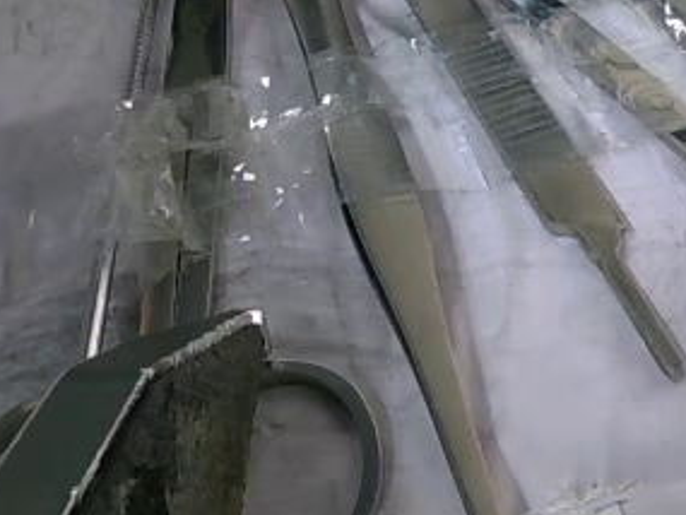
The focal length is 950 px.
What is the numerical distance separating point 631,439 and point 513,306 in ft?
0.071

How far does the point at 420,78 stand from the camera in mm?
140

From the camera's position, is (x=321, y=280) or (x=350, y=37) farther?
(x=350, y=37)

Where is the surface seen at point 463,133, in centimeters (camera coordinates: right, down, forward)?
(1.7, -1.7, 13.0)

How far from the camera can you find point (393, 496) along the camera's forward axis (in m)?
0.095

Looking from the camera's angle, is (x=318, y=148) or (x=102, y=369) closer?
(x=102, y=369)

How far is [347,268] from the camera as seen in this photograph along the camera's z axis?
11.7 cm

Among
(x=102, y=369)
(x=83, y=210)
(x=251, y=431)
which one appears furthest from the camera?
(x=83, y=210)

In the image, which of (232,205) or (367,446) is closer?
(367,446)

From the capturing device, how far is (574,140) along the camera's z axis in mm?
126

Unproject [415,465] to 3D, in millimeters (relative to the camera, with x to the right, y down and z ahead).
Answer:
(8, 22, 97)

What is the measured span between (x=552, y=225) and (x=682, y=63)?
40mm

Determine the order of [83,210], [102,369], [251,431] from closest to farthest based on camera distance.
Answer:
[102,369]
[251,431]
[83,210]

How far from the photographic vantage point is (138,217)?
127mm

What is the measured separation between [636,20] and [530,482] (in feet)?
0.269

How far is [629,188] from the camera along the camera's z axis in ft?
0.390

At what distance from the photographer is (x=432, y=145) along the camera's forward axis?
5.06 inches

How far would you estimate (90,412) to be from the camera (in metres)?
0.073

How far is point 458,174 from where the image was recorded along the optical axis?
0.124m

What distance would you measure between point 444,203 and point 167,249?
0.035 m

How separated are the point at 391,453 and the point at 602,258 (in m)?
0.036

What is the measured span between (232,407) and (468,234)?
39 mm

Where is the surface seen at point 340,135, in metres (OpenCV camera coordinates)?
(0.000, -0.017, 0.132)
